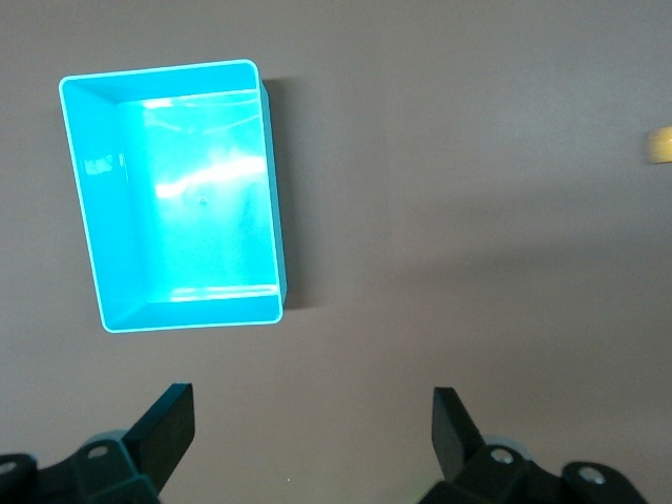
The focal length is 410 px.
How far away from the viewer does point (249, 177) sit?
589 mm

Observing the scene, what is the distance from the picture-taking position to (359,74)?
560mm

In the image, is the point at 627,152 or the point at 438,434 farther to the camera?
the point at 627,152

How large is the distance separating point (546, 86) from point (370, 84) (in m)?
0.243

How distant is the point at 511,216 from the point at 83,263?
0.646 meters

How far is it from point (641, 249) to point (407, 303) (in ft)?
1.148

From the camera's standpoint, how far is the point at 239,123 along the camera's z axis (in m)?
0.576

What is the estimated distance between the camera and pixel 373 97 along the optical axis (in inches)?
22.26

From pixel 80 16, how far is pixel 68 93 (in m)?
0.148

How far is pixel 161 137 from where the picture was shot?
0.582 m

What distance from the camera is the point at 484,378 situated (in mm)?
633

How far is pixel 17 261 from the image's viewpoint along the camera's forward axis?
62.0 cm

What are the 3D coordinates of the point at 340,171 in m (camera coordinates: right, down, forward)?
(0.002, -0.122, 0.584)

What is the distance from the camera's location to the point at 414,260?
60.4cm

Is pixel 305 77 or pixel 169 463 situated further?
pixel 305 77

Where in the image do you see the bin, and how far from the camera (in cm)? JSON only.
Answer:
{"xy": [194, 210], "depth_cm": 59.9}

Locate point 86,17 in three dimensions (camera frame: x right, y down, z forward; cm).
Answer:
(-34.8, -33.0, 55.7)

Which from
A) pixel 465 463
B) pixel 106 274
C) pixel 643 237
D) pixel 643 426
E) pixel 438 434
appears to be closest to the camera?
pixel 465 463
